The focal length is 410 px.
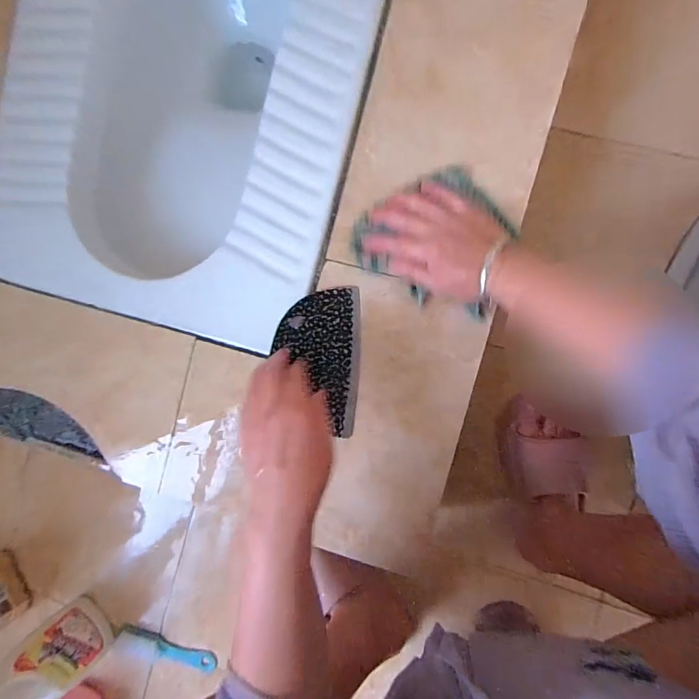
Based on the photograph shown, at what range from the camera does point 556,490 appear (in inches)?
21.04

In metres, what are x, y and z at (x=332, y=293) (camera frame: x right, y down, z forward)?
(-0.017, -0.058, 0.420)

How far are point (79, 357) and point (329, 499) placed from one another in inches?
13.21

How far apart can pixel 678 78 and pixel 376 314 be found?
19.95 inches

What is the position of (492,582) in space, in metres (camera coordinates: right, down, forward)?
(0.193, 0.314, 0.546)

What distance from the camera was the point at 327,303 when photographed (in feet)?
1.38

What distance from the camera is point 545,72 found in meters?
0.39

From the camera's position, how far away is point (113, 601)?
692mm

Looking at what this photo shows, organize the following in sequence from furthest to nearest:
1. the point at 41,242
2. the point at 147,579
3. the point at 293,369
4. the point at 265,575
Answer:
the point at 147,579 > the point at 41,242 > the point at 293,369 > the point at 265,575

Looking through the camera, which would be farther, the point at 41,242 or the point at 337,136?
the point at 41,242

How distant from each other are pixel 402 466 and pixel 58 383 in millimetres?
407

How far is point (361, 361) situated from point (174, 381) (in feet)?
0.71

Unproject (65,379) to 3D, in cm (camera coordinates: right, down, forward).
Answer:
(-33.2, 3.5, 47.4)

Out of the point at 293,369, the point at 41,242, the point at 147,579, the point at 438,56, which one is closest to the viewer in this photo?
the point at 293,369

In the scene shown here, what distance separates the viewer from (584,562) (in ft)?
1.65

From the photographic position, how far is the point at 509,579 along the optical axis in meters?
0.54

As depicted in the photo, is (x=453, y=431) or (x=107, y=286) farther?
(x=107, y=286)

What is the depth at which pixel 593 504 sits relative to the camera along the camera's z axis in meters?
0.51

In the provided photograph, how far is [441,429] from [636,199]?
1.384 feet

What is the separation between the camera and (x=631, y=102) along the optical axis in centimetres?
52.4

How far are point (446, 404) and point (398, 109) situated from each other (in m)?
0.30

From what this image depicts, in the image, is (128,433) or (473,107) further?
(128,433)

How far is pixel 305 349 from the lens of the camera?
1.376 feet
